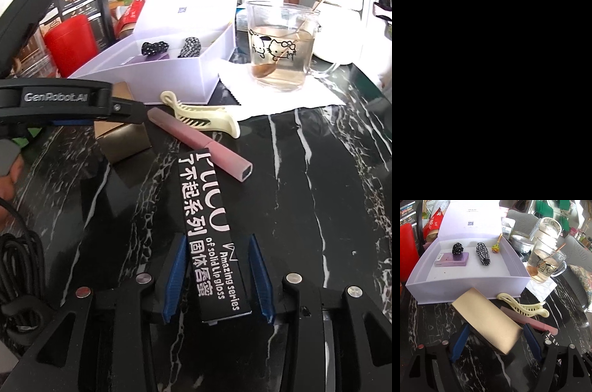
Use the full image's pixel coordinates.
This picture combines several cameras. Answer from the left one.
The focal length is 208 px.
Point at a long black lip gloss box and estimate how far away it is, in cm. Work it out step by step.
Position in the image: (209, 233)
Edges: (188, 241), (229, 230)
Size in pixels = sqrt((229 - 188)**2 + (241 - 230)**2) = 42 px
Real size ~ 2.4 cm
Distance from the camera = focal length * real size / size in pixels = 208 * 2.4 / 42 = 11.9 cm
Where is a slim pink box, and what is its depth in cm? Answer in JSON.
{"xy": [203, 142], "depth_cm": 17.0}
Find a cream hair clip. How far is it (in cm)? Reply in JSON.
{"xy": [203, 115], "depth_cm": 18.2}
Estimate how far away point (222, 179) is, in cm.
16.2
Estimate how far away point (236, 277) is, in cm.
9.9
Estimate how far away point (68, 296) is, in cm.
10.9
